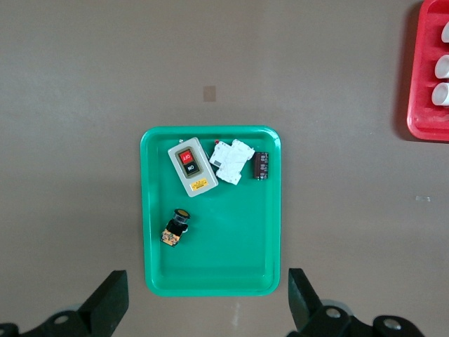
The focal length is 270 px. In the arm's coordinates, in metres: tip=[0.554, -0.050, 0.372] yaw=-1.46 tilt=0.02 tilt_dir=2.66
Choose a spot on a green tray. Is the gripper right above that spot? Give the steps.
Green tray: pixel (226, 255)
Where the gripper would land: (224, 182)
Gap right in the image ≈ 0.002 m
Gap up in the image ≈ -0.151 m
Image right, in the arm's axes = (cos(yaw), sin(yaw)) = (cos(-1.46), sin(-1.46)) = (0.111, -0.994)
Image up, in the arm's axes = (-sin(yaw), cos(yaw)) = (0.994, 0.111)
Move = gap right × image right + gap up × image up = 0.002 × (0.111, -0.994) + (-0.151) × (0.994, 0.111) = (-0.150, -0.019) m
New position = tip + move = (0.554, -0.050) + (-0.150, -0.019) = (0.404, -0.069) m
Distance to move = √((-0.150)² + (-0.019)²) = 0.151 m
Lined up (within 0.02 m)? 0.151 ≥ 0.02, so no
